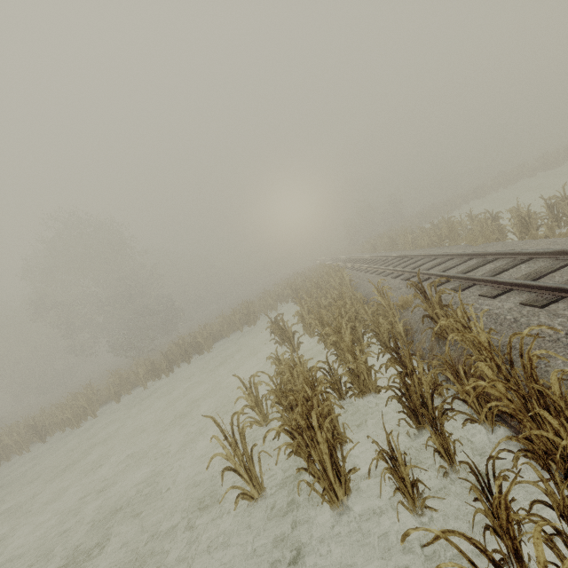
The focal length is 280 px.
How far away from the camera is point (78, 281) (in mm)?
34625

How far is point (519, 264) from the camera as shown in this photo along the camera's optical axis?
24.0 feet

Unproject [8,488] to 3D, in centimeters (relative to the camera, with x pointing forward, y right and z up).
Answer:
(1230, -1194, -886)

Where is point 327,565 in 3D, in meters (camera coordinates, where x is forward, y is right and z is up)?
(3.67, 0.56, -3.64)

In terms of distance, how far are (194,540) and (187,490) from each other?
1.58 m

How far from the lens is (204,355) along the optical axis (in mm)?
20500

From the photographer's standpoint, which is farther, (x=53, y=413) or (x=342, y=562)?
(x=53, y=413)

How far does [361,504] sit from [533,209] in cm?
2213

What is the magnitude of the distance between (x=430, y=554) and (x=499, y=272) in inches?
259

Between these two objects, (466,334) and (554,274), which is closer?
(466,334)

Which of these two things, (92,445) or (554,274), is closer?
(554,274)

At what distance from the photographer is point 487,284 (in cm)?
690

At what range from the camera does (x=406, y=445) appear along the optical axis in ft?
16.1

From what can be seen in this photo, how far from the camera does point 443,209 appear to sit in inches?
1362

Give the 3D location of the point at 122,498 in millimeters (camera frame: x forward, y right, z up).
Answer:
(7387, -4190, -5575)

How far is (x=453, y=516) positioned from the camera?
355 centimetres

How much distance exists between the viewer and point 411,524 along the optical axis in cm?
369

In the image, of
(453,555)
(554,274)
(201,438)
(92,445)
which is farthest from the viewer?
(92,445)

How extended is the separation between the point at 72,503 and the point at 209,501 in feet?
18.9

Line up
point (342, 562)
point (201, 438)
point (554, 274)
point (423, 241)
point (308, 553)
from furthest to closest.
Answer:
point (423, 241) > point (201, 438) > point (554, 274) > point (308, 553) > point (342, 562)

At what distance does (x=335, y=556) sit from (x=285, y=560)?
752mm
